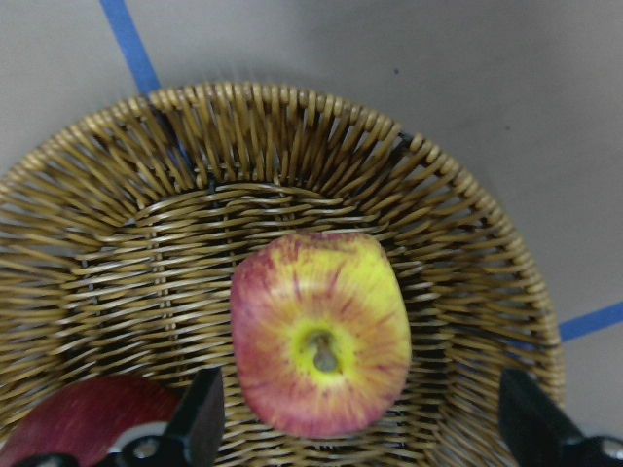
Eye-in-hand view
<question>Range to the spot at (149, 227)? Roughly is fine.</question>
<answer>around 8 inches</answer>
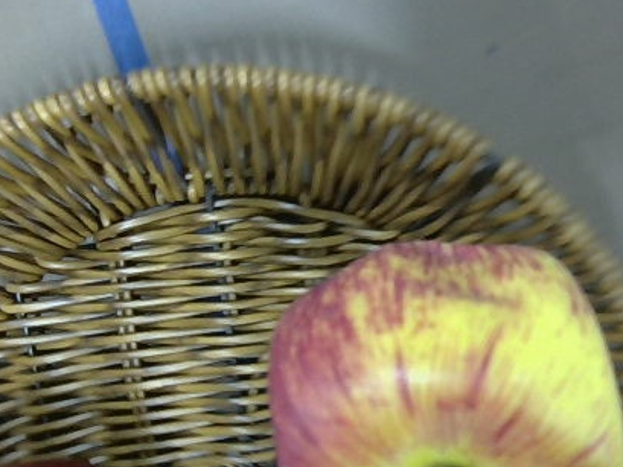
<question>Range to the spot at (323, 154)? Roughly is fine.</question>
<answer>around 8 inches</answer>
